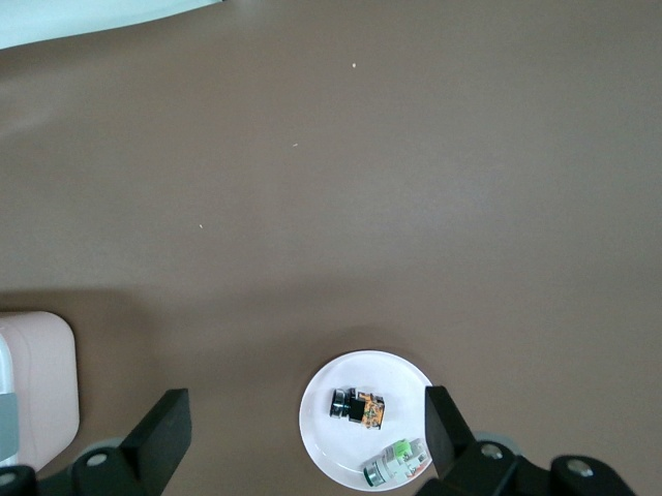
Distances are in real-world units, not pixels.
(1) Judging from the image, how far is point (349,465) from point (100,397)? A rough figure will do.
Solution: 36 centimeters.
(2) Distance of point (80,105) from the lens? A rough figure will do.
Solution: 55 centimeters.
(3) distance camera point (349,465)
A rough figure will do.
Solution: 53 centimeters.
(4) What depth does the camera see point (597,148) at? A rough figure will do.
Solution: 50 centimeters.
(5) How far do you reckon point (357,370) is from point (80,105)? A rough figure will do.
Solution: 52 centimeters.
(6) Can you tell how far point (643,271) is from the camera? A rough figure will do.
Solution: 50 centimeters.
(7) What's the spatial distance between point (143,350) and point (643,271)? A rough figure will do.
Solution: 67 centimeters.
